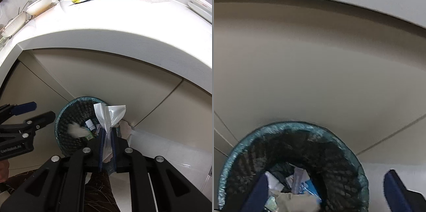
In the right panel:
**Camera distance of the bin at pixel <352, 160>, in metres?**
0.36 m.

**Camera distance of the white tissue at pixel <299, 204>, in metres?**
0.50 m.

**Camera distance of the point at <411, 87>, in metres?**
0.24 m.

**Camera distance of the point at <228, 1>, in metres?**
0.14 m.

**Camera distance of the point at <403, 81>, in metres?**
0.24 m.

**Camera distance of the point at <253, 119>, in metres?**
0.39 m.

